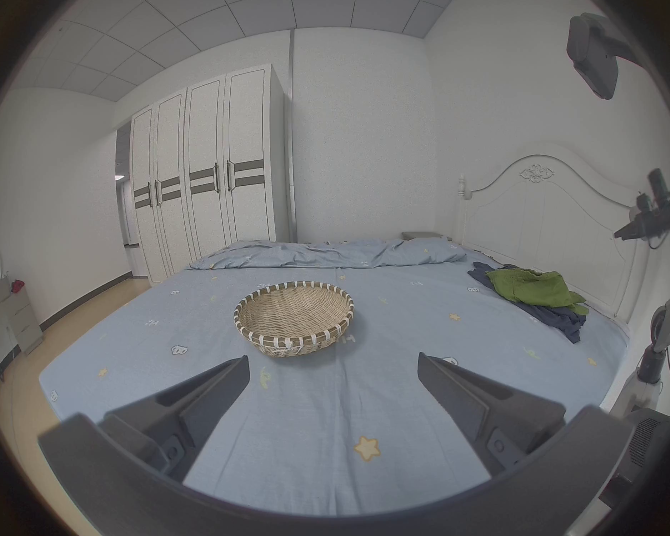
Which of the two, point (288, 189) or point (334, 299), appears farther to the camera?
point (288, 189)

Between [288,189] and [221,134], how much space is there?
2.635 feet

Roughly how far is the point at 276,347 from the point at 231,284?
54.3 cm

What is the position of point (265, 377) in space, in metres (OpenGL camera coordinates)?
(-0.130, -0.208, -0.306)

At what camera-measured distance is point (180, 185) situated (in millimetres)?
1188

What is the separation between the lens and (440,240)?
1.137 m

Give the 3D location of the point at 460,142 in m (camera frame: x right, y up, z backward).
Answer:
(1.080, 1.075, -1.206)

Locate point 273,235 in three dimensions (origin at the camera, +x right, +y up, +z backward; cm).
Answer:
(-48.0, 25.7, -139.5)

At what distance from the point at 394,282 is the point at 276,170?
1.298m

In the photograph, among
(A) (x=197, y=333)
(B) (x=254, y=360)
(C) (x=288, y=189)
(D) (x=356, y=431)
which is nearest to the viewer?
(D) (x=356, y=431)

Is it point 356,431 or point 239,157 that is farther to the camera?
point 239,157

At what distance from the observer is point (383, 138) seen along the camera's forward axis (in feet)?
5.327

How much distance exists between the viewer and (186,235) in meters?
1.332

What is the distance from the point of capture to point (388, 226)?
1910mm

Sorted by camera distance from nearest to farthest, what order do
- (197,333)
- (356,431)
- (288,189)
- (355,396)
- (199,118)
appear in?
(356,431), (355,396), (197,333), (199,118), (288,189)

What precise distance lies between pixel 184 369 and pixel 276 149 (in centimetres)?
160.4

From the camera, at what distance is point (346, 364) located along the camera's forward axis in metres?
0.345

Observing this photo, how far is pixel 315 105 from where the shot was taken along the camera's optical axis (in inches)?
58.32

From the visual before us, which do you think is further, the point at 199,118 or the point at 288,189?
the point at 288,189

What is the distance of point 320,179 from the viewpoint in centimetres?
174.0

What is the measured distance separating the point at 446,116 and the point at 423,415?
2.227 metres

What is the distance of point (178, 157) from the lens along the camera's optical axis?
1.109 m

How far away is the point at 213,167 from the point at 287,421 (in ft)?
5.398
